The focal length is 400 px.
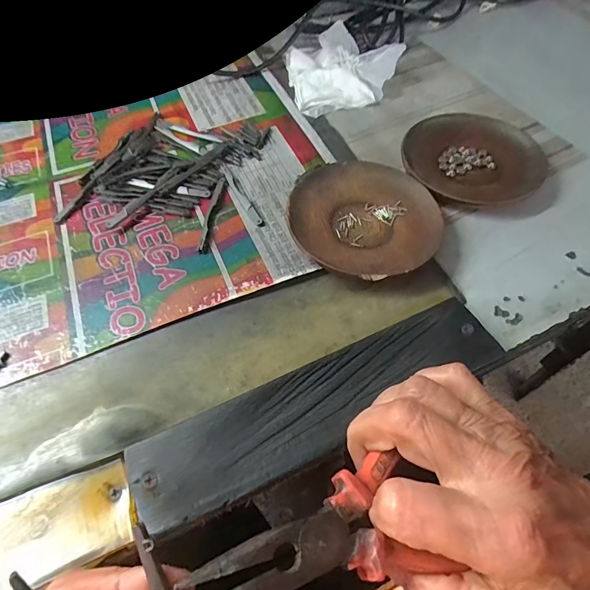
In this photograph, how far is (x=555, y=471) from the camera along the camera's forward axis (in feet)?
0.54

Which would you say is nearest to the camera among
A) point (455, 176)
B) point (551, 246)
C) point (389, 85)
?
point (551, 246)

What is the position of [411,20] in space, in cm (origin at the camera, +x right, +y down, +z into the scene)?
(14.2, -33.4, 48.9)

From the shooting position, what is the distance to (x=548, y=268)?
30.0cm

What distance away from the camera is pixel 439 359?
0.818 ft

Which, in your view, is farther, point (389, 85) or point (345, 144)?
point (389, 85)

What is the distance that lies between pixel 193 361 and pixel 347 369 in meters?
0.10

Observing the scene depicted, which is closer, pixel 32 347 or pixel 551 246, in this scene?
pixel 32 347

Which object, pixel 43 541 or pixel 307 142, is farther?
pixel 307 142

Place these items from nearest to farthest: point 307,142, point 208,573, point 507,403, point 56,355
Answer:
point 208,573 → point 56,355 → point 307,142 → point 507,403

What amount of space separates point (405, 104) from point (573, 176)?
0.17 metres

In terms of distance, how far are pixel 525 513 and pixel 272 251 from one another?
21.8 cm

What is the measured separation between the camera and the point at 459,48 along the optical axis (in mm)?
475

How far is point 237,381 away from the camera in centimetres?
25.1

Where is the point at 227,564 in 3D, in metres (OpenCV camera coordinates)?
(-0.024, 0.095, 0.142)

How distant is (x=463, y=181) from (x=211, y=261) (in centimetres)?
21.8

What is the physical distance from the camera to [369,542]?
0.16 m

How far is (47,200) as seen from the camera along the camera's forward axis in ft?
1.12

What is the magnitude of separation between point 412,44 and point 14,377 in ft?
1.73

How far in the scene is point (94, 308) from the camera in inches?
11.00

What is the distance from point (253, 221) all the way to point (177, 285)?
80 millimetres

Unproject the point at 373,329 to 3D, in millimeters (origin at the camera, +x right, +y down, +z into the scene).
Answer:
(53, 23, 270)

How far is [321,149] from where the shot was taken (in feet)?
1.22
